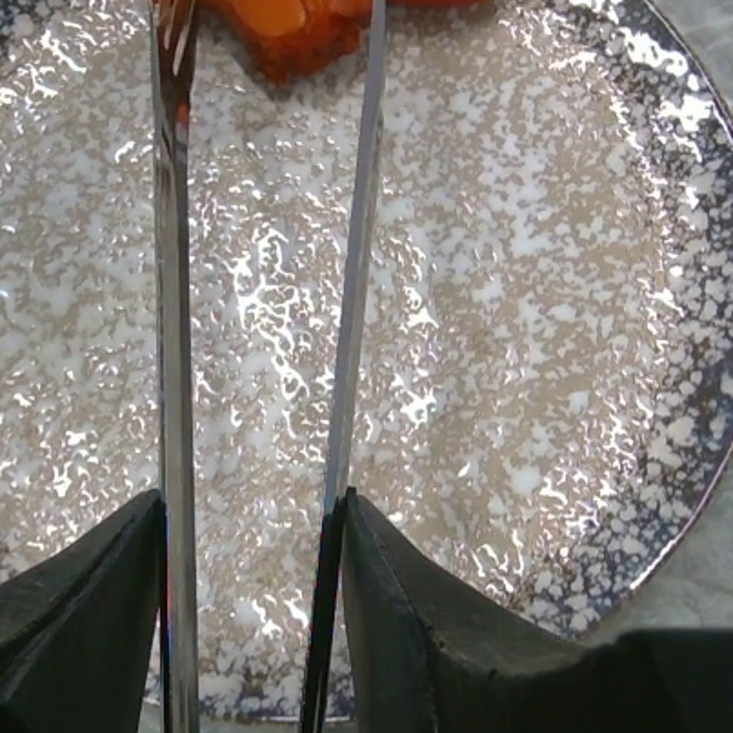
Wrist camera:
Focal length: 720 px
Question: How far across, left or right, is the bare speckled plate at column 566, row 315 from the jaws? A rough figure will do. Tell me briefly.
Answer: Looks like 9 centimetres right.

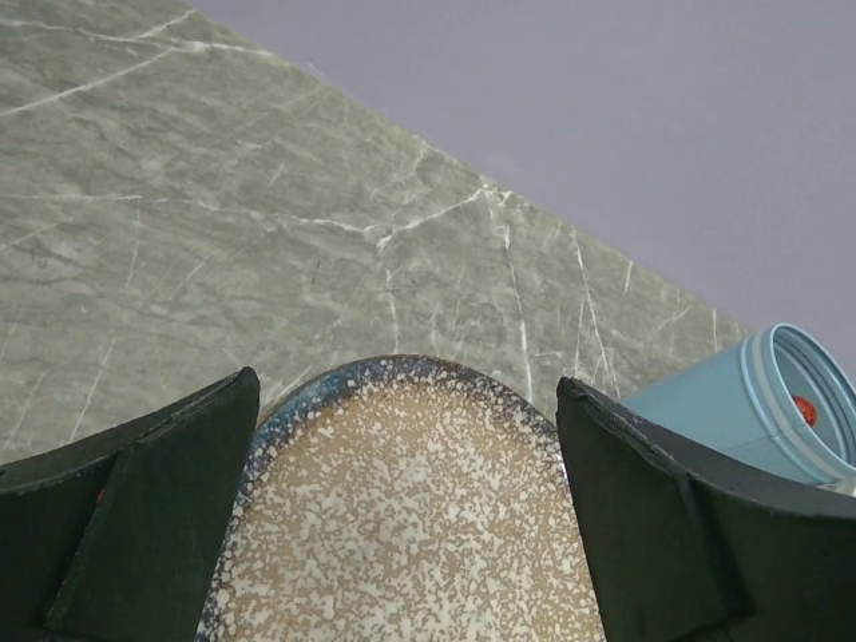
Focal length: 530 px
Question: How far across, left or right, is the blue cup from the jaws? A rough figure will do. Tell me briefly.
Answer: Looks like 20 centimetres right.

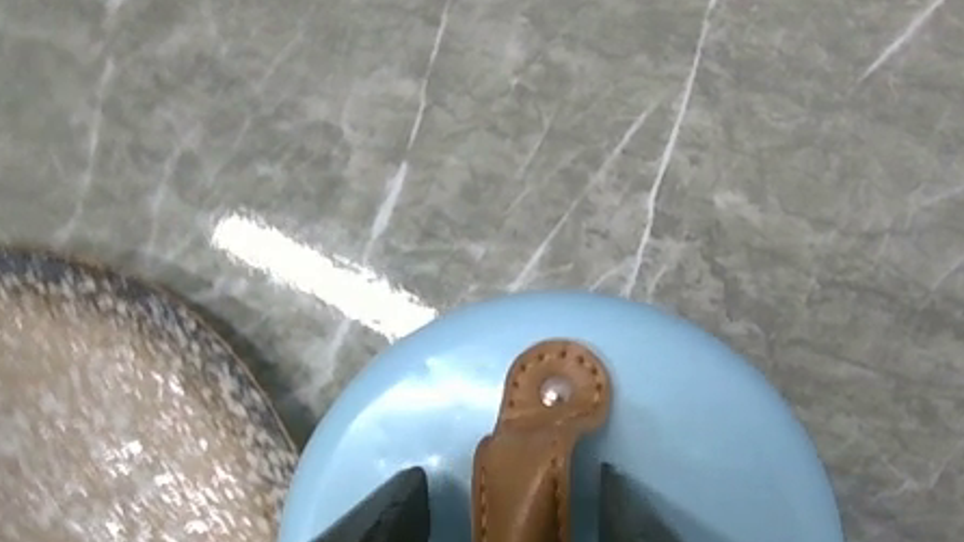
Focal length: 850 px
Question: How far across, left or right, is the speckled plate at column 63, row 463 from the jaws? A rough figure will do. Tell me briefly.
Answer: Looks like 18 centimetres left.

